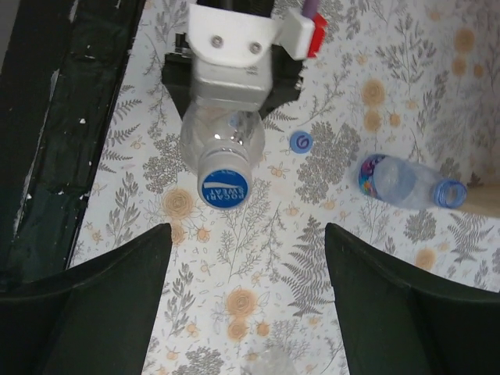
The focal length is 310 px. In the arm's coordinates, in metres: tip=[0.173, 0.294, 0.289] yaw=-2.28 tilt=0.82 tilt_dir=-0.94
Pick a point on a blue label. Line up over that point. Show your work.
Blue label: pixel (224, 189)
Going straight down, the gripper lands at: (202, 189)
Gap right in the image ≈ -0.008 m (measured parallel to the ground, though from here the point appears right of the landing spot)
Gap up in the image ≈ 0.018 m
Image right, in the arm's axes = (cos(yaw), sin(yaw)) = (cos(-2.28), sin(-2.28)) = (-0.651, -0.759)
Image up, in the arm's axes = (-sin(yaw), cos(yaw)) = (0.759, -0.651)
Move = gap right * image right + gap up * image up = -0.008 * (-0.651, -0.759) + 0.018 * (0.759, -0.651) = (0.019, -0.006) m
Target = tip + move = (0.173, 0.294) + (0.019, -0.006) = (0.192, 0.288) m
Length of the move = sqrt(0.019^2 + (-0.006)^2) = 0.01992 m
Lined up before the move (within 0.02 m)? 0.01992 < 0.02, so yes
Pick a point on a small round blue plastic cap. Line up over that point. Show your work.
Small round blue plastic cap: pixel (301, 140)
Going straight down, the gripper lands at: (202, 189)
Gap right in the image ≈ 0.136 m
Gap up in the image ≈ 0.067 m
Image right, in the arm's axes = (cos(yaw), sin(yaw)) = (cos(-2.28), sin(-2.28)) = (-0.651, -0.759)
Image up, in the arm's axes = (-sin(yaw), cos(yaw)) = (0.759, -0.651)
Move = gap right * image right + gap up * image up = 0.136 * (-0.651, -0.759) + 0.067 * (0.759, -0.651) = (-0.038, -0.147) m
Target = tip + move = (0.173, 0.294) + (-0.038, -0.147) = (0.135, 0.147) m
Length of the move = sqrt((-0.038)^2 + (-0.147)^2) = 0.152 m
Lined up before the move (within 0.02 m)? 0.152 >= 0.02, so no
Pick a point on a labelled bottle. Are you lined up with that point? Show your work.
Labelled bottle: pixel (405, 183)
Going straight down, the gripper lands at: (202, 189)
Gap right in the image ≈ 0.224 m
Gap up in the image ≈ 0.011 m
Image right, in the arm's axes = (cos(yaw), sin(yaw)) = (cos(-2.28), sin(-2.28)) = (-0.651, -0.759)
Image up, in the arm's axes = (-sin(yaw), cos(yaw)) = (0.759, -0.651)
Move = gap right * image right + gap up * image up = 0.224 * (-0.651, -0.759) + 0.011 * (0.759, -0.651) = (-0.137, -0.177) m
Target = tip + move = (0.173, 0.294) + (-0.137, -0.177) = (0.036, 0.117) m
Length of the move = sqrt((-0.137)^2 + (-0.177)^2) = 0.224 m
Lined up (within 0.02 m)? 0.224 >= 0.02, so no
